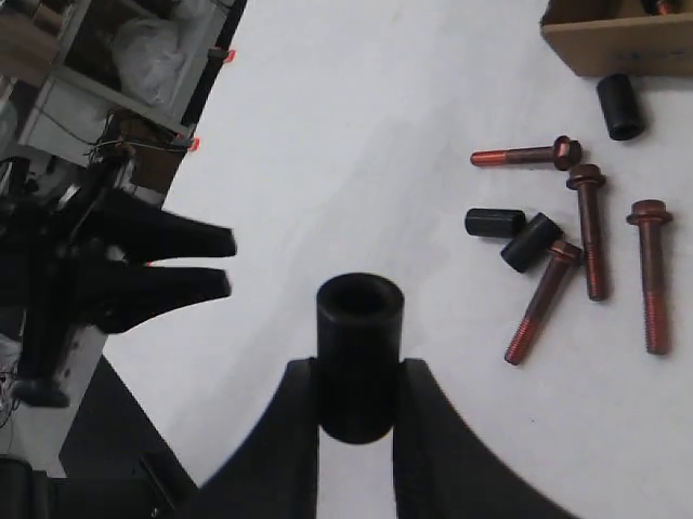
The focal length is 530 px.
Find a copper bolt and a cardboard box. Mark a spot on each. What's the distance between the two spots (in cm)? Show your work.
Copper bolt: at (566, 254), depth ≈ 28.3 cm
Cardboard box: at (600, 37), depth ≈ 27.9 cm
Difference in the image plane ≈ 11.5 cm
Depth difference = 28.3 - 27.9 = 0.4 cm
Straight-line distance = √(difference in the image plane² + depth difference²) = √(11.5² + 0.4²) = 11.5 cm
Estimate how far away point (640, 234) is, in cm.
26.6
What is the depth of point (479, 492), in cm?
6.9
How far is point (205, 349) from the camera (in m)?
0.520
